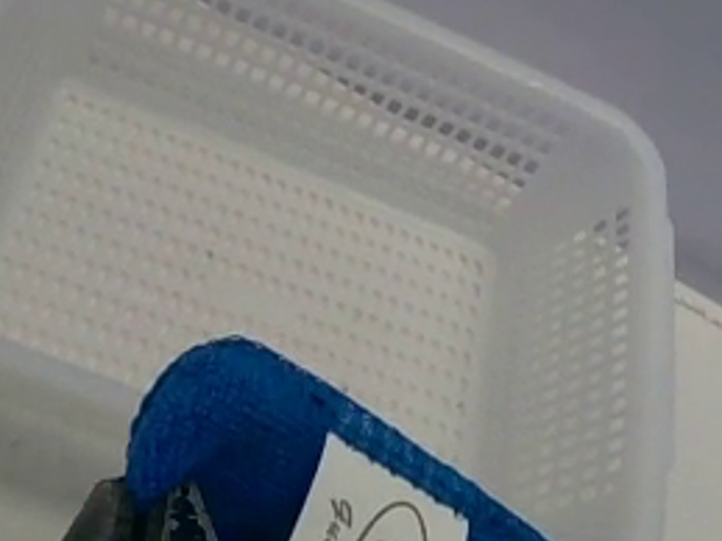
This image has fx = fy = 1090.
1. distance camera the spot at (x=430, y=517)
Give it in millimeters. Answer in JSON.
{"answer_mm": 149}
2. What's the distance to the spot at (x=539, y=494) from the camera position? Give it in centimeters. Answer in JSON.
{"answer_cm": 52.4}
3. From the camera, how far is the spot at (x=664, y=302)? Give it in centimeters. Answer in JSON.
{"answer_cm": 53.6}
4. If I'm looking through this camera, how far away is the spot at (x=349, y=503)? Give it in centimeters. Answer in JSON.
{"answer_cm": 14.4}
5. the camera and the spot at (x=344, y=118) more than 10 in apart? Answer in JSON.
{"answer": true}
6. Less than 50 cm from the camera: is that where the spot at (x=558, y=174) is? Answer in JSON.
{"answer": false}
